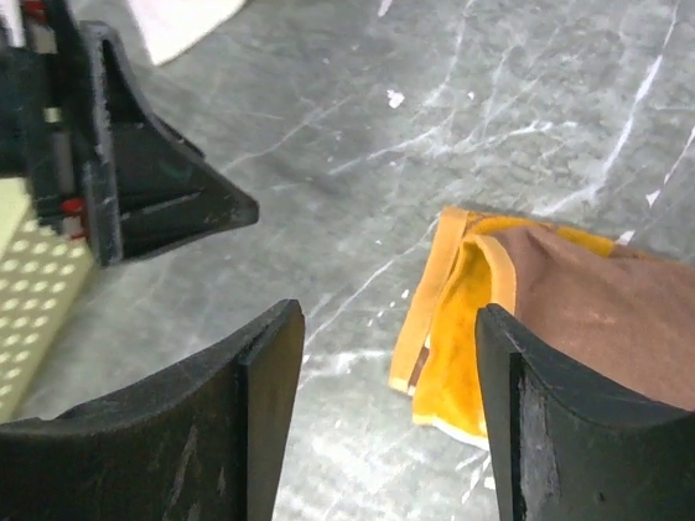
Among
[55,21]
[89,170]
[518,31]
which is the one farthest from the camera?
[518,31]

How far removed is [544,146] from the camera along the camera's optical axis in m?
0.331

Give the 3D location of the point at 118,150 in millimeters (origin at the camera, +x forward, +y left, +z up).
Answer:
(241, 97, 47)

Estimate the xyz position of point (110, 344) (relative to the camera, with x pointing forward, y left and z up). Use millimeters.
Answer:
(435, 179, -64)

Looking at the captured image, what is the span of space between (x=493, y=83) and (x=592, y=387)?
306 millimetres

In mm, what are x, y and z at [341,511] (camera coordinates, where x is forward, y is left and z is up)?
(355, 3, -164)

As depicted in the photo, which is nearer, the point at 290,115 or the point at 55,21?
the point at 55,21

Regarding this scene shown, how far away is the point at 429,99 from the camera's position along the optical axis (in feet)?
1.189

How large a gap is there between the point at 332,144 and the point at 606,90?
0.187 metres

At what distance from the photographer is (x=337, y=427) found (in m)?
0.362

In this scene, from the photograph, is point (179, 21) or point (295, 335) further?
point (179, 21)

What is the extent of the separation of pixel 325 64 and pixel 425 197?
128 millimetres

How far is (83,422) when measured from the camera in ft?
0.227

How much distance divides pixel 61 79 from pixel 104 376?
10.31 inches

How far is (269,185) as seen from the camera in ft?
1.311

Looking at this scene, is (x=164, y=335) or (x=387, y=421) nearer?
(x=387, y=421)

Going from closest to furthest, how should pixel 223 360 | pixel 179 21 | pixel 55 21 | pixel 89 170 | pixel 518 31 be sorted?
pixel 223 360 → pixel 89 170 → pixel 55 21 → pixel 518 31 → pixel 179 21

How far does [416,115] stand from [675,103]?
0.164m

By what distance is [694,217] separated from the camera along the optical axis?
0.968 ft

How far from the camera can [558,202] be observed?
325 millimetres

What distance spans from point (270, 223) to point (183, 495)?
330mm

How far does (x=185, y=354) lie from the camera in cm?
41.1

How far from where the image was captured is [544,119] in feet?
1.092
